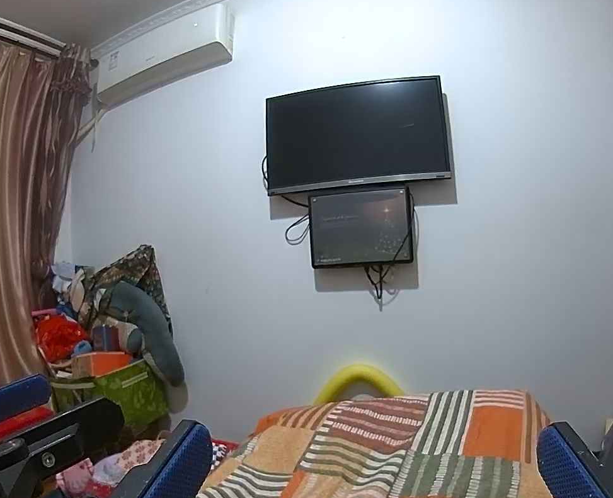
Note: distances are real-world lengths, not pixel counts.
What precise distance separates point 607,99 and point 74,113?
2814mm

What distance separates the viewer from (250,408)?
5.557 ft

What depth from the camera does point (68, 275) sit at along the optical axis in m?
1.870

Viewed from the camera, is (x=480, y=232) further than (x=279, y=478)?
Yes

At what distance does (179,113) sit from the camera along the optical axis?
1869 mm

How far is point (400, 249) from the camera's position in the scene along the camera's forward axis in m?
1.428

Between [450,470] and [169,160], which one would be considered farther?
[169,160]

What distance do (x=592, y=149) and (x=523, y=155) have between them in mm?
326

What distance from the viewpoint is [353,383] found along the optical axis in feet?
5.004

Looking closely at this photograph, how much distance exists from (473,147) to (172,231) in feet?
4.622

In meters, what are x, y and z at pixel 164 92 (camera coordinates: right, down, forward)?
(-0.790, -0.872, 1.914)

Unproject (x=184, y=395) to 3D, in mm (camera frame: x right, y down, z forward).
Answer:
(-638, 705, 1809)

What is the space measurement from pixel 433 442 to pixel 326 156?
115.8 cm

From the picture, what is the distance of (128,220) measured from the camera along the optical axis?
1.942 metres

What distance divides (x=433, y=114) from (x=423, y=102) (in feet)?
0.215

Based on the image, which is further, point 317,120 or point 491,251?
point 317,120

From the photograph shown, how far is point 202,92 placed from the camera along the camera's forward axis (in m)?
1.831

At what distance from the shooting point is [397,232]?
143.3cm

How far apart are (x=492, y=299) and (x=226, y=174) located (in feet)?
4.182

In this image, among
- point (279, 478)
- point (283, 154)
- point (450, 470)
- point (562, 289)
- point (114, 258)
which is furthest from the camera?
point (114, 258)

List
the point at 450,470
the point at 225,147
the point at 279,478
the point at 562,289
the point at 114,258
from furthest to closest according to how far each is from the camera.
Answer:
1. the point at 114,258
2. the point at 225,147
3. the point at 562,289
4. the point at 279,478
5. the point at 450,470

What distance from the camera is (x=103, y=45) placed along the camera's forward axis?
6.656 ft

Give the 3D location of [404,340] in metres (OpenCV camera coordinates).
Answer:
(0.388, 0.362, 1.488)
